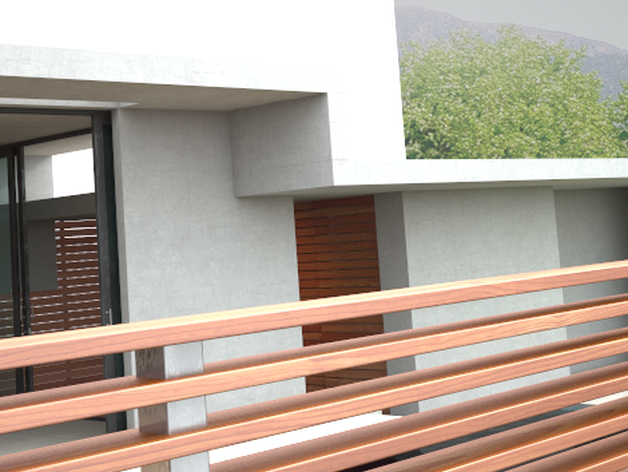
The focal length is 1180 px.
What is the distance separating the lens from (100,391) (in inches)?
71.4

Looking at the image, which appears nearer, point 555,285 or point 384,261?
point 555,285

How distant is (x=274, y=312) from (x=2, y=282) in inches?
526

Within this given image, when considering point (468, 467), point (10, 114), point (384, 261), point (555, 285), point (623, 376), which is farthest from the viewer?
point (384, 261)

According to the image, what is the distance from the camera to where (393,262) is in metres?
14.8

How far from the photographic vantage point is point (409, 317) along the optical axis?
14615 millimetres

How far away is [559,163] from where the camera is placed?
1441cm

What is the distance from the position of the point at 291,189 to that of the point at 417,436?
9.80 m

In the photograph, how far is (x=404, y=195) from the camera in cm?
1462

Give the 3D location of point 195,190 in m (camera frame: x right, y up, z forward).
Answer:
(-1.22, 0.48, 12.31)

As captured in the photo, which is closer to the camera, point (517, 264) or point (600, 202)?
point (517, 264)

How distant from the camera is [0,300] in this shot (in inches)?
585

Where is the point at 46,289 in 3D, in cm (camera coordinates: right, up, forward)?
(-369, -72, 1656)

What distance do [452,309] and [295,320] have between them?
43.4 ft

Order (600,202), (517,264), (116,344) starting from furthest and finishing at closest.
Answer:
(600,202) → (517,264) → (116,344)

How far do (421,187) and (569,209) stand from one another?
6.58m

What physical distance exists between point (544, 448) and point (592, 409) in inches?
15.7

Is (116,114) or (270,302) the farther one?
(270,302)

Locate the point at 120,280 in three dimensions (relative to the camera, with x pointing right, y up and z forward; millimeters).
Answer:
(-1886, -419, 11733)

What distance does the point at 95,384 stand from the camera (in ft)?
6.27

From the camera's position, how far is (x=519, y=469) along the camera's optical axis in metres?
2.71

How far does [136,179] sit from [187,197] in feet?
2.14

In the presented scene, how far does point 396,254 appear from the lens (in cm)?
1472
